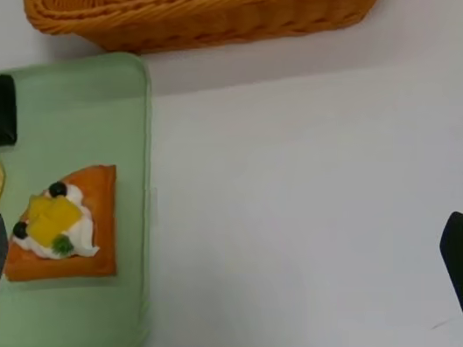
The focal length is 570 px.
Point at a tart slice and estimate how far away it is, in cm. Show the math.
Pixel: (61, 240)
Endpoints: (16, 223), (114, 223)
Size in pixels = 114 − 16 = 98 px
True size ≈ 7.0 cm
Distance = focal length × true size ÷ size in pixels = 570 × 7.0 ÷ 98 = 40.7 cm
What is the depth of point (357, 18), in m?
0.432
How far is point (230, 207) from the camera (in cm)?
41.9
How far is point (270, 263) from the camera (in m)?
0.399
